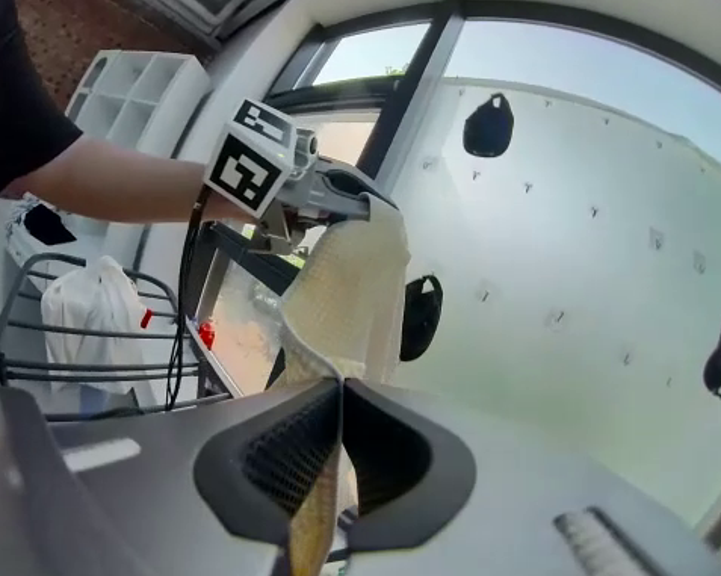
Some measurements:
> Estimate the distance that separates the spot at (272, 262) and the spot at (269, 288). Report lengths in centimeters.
10 centimeters.
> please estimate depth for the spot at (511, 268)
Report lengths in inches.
21 inches.
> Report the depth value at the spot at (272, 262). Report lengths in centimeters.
82 centimeters.
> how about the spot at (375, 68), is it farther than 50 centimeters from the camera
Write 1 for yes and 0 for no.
1
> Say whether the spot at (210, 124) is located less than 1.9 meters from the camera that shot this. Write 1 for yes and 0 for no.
1
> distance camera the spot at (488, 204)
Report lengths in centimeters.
56 centimeters.
